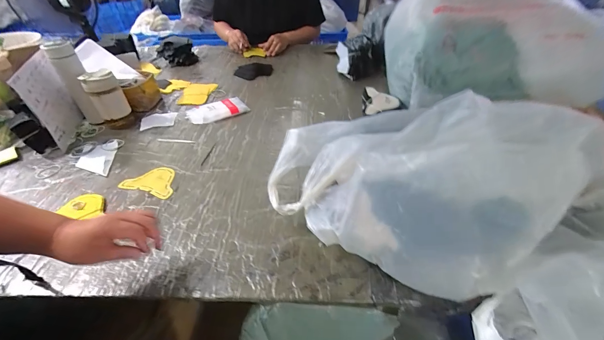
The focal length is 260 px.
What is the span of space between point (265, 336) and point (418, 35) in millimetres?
712

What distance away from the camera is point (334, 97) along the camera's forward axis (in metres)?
0.899

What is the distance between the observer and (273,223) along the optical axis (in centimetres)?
51.1

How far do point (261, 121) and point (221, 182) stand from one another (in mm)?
254

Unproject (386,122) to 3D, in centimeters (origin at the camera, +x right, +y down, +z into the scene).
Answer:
(17.0, -9.6, 53.4)

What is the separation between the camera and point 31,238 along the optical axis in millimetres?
334

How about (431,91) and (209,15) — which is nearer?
(431,91)

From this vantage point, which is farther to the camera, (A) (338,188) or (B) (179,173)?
(B) (179,173)

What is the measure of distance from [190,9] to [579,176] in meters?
2.654

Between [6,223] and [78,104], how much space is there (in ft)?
1.904

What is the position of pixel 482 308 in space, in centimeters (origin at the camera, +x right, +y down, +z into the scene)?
(21.4, 16.4, 31.5)

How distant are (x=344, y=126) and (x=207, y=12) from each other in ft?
7.270

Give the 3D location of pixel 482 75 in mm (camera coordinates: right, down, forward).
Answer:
(377, -197, 553)

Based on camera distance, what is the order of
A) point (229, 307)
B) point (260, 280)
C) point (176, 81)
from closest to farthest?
1. point (260, 280)
2. point (176, 81)
3. point (229, 307)

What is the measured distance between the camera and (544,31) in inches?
20.07

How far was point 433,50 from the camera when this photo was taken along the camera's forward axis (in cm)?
58.2

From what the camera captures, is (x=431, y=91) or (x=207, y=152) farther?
(x=207, y=152)

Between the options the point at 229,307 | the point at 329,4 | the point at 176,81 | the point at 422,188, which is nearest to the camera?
the point at 422,188

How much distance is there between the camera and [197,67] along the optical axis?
1.118 m

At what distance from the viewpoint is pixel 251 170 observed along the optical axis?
64.8cm

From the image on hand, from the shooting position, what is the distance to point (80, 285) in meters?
0.434

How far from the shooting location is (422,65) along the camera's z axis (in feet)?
1.881

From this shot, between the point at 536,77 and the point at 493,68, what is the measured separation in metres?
0.082
